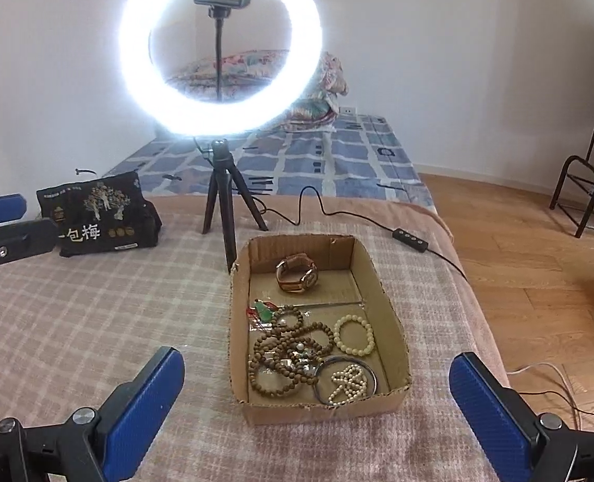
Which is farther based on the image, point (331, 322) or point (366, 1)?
point (366, 1)

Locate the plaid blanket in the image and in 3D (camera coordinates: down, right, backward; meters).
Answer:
(112, 311), at (0.101, -0.275, -0.412)

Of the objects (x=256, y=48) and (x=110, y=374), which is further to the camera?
(x=256, y=48)

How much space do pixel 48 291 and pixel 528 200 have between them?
2128mm

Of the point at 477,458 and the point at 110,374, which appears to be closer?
the point at 477,458

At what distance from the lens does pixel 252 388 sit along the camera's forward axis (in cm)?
31.6

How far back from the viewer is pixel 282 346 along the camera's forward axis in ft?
1.18

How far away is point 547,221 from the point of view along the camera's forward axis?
1.33 m

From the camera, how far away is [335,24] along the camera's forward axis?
1340 mm

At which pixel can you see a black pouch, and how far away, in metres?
(100, 214), 0.500 metres

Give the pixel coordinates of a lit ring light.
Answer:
[219,42]

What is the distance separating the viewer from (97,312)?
407mm

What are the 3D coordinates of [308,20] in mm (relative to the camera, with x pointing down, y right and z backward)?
(-269, 11, -324)

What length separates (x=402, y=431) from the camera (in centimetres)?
27.6

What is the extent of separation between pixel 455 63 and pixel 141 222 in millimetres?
1656

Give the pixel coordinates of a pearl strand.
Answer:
(349, 385)

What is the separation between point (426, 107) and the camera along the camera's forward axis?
1.53 meters

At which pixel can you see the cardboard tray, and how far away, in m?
(395, 327), 0.325 m

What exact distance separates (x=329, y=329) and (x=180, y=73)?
1.15m

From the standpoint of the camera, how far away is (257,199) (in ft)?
2.24

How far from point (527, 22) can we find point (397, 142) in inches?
46.84

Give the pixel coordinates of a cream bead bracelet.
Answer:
(354, 335)

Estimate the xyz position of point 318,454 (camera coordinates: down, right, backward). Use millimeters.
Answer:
(206, 19, -260)
